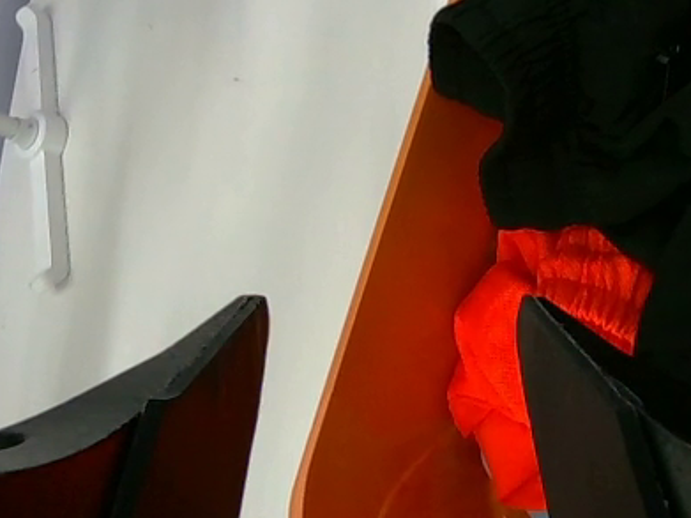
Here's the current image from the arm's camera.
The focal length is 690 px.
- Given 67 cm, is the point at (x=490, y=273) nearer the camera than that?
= yep
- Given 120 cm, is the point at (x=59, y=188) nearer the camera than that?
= yep
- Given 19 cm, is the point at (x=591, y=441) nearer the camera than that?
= yep
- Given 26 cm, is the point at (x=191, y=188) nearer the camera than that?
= nope
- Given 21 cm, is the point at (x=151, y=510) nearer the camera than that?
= yep
